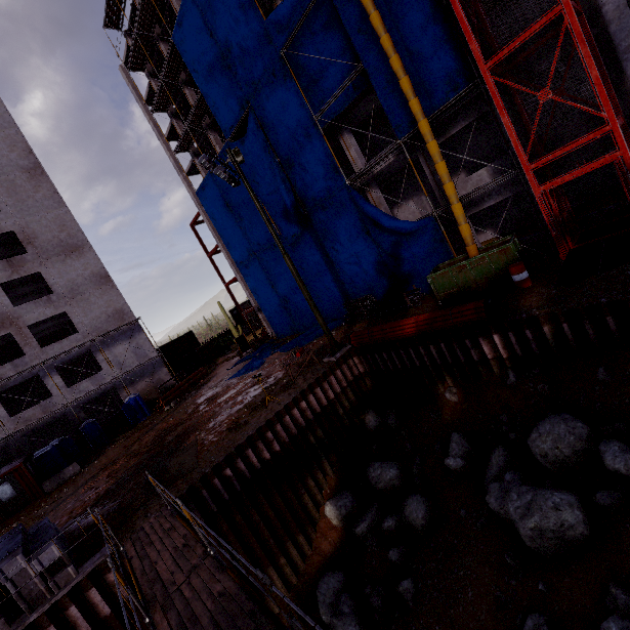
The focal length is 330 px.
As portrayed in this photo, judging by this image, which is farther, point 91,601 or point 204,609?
point 91,601

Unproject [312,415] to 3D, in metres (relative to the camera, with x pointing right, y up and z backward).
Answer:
(-0.08, -4.42, -14.54)

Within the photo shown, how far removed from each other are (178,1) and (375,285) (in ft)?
85.0

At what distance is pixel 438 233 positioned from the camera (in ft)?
55.4

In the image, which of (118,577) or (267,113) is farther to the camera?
(267,113)

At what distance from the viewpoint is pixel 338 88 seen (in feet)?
56.0

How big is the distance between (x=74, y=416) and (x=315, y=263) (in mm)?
24506

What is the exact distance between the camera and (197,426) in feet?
59.0

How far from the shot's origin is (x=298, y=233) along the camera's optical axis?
23.3 meters

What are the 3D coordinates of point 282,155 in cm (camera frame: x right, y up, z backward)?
(-215, 1061, -2161)

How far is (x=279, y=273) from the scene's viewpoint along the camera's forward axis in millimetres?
27738

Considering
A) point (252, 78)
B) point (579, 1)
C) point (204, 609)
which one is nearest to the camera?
point (204, 609)

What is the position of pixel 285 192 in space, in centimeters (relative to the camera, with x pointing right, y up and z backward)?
(-201, 844, -2236)

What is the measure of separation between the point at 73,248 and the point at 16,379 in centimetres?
1225

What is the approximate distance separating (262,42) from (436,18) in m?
10.5

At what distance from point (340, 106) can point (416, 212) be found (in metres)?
9.06

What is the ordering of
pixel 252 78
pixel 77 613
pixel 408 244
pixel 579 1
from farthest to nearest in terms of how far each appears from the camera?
pixel 252 78 > pixel 408 244 > pixel 579 1 > pixel 77 613

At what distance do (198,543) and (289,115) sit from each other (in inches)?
836

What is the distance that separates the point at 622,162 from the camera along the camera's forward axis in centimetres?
1059

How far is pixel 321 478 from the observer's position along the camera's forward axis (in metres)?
14.1

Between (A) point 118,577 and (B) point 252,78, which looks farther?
(B) point 252,78

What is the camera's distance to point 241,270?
31.7m

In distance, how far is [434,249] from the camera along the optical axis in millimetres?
17375
